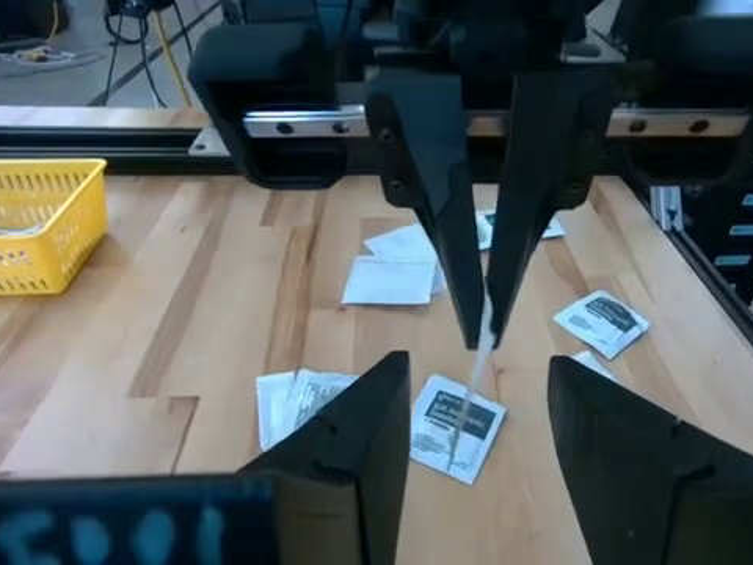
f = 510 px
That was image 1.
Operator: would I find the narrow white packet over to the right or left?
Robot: Right
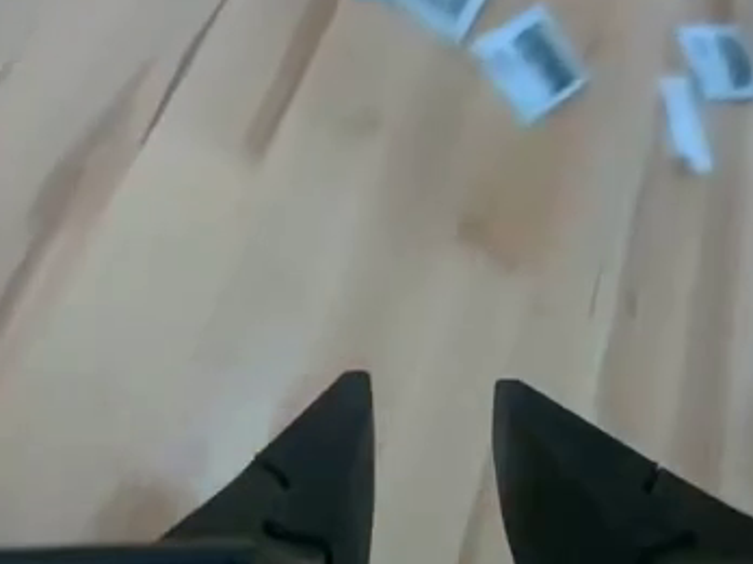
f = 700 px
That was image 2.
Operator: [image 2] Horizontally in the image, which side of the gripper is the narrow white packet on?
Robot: Right
